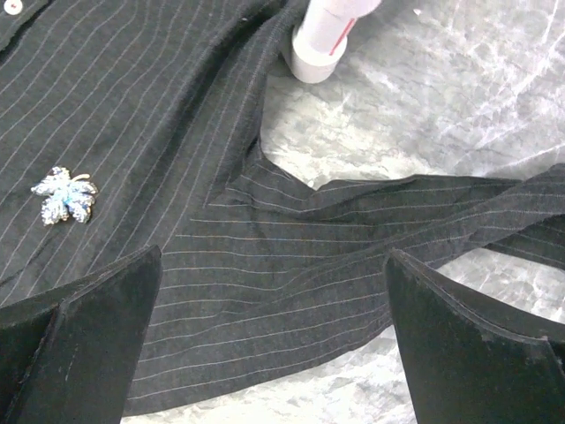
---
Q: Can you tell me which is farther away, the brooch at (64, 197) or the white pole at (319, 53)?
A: brooch
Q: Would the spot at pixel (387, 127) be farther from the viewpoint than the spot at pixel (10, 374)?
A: yep
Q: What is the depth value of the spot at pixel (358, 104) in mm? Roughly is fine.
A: 283
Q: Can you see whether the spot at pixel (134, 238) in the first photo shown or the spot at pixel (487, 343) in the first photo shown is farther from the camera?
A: spot at pixel (134, 238) in the first photo shown
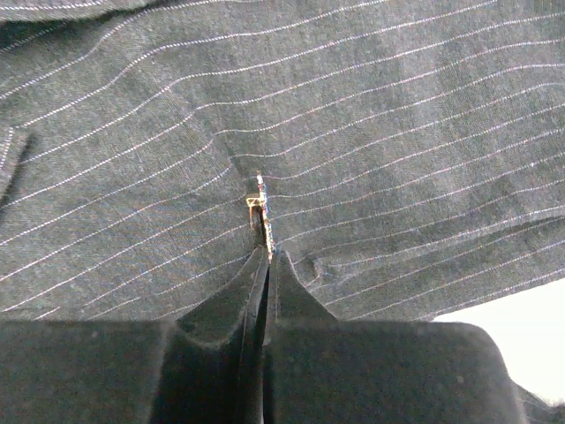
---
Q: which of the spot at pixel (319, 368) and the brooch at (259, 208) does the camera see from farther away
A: brooch at (259, 208)
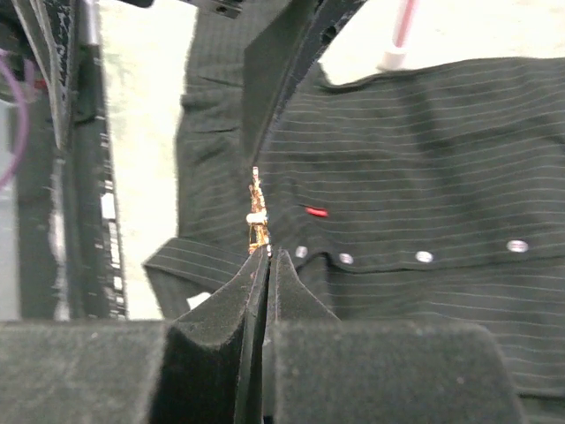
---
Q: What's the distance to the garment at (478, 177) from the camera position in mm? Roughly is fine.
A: 414
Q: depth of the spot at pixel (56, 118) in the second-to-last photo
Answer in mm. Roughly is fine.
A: 133
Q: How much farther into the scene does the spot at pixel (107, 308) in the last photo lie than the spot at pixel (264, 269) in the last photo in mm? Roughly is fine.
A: 303
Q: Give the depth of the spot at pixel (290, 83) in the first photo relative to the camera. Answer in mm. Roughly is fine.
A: 279
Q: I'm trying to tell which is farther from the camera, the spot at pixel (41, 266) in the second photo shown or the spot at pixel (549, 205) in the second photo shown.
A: spot at pixel (549, 205) in the second photo shown
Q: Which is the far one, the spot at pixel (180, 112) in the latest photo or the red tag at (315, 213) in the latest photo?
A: spot at pixel (180, 112) in the latest photo
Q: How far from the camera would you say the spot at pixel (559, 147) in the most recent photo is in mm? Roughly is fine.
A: 389
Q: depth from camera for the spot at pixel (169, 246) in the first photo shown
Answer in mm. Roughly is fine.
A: 267
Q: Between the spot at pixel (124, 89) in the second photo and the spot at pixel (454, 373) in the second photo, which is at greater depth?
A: spot at pixel (124, 89) in the second photo
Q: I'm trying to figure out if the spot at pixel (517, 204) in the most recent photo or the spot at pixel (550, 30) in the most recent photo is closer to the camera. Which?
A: spot at pixel (517, 204) in the most recent photo
